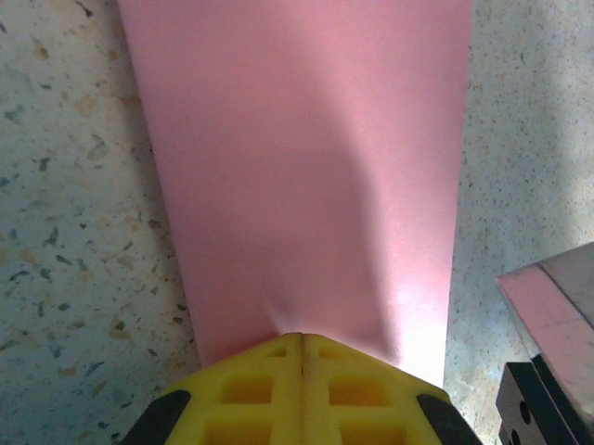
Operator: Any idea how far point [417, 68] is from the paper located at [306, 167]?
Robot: ~53 mm
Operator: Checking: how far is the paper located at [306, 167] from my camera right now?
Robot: About 98 mm.
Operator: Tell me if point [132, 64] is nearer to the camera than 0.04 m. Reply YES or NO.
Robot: NO
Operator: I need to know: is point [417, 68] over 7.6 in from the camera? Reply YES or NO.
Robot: NO
